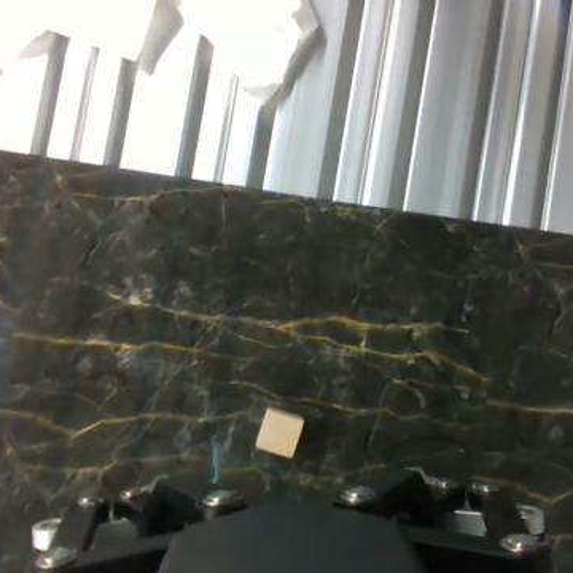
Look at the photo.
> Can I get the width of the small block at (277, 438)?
Width-wise, the small block at (277, 438) comes in at 20 mm.
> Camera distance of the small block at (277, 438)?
In this image, the depth of the small block at (277, 438) is roughly 371 mm.
